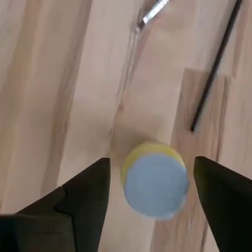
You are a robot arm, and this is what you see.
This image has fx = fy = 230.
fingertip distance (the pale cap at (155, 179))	0.02 metres
